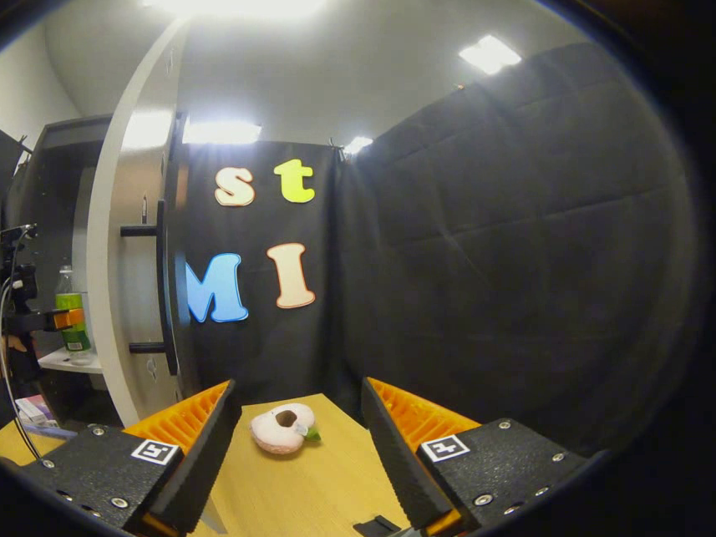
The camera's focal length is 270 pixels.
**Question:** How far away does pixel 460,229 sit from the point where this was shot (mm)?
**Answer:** 795 mm

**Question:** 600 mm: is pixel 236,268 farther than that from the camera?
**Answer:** yes

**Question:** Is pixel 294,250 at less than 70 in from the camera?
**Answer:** yes

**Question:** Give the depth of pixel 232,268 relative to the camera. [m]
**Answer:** 0.950 m

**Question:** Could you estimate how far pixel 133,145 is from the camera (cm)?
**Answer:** 13.4 cm

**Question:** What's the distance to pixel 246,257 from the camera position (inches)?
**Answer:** 39.0 in

